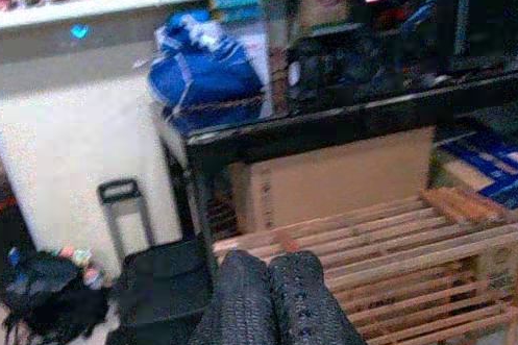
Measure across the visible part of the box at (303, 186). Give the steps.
Physical size ≈ 46.5 cm
Endpoints: (234, 200), (428, 162)
Size in pixels = sqrt((428 - 234)^2 + (200 - 162)^2) = 198 px
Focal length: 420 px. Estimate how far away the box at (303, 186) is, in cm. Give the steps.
Distance = focal length * physical size / size in pixels = 420 * 46.5 / 198 = 98.6 cm
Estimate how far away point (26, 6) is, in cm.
119.4
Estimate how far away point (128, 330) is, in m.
1.012
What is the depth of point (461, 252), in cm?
75.1
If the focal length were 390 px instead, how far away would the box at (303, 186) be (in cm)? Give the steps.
Distance = focal length * physical size / size in pixels = 390 * 46.5 / 198 = 91.6 cm
